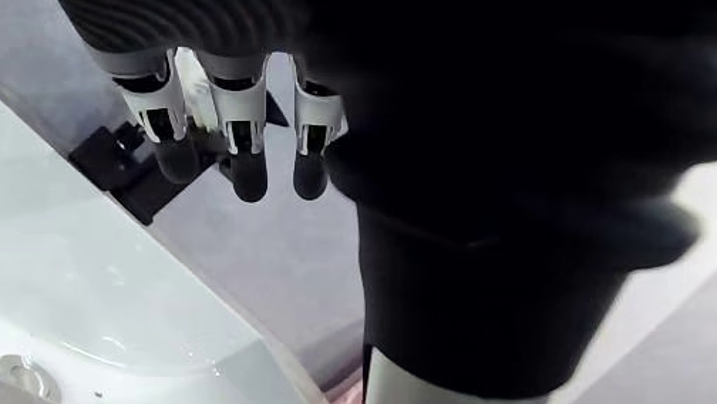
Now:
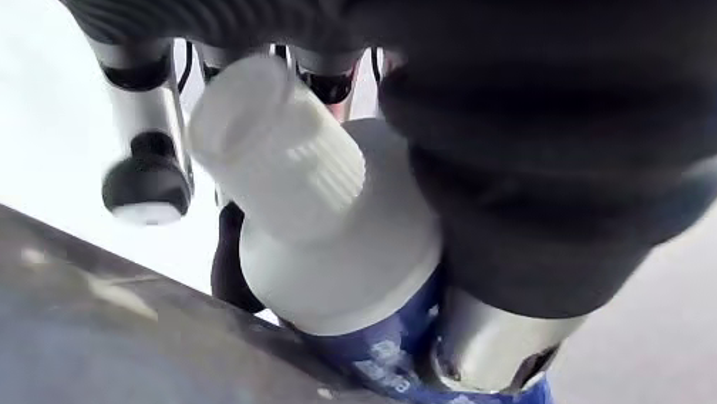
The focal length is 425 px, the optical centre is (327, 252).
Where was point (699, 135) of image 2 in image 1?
on the gripper
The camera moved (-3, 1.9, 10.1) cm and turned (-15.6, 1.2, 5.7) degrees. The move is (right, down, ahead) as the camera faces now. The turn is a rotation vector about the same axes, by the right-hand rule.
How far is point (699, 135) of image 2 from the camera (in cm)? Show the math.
Same point in image 1: it moves with the camera, so can't triangulate
Depth by eye ≈ 4.6 cm
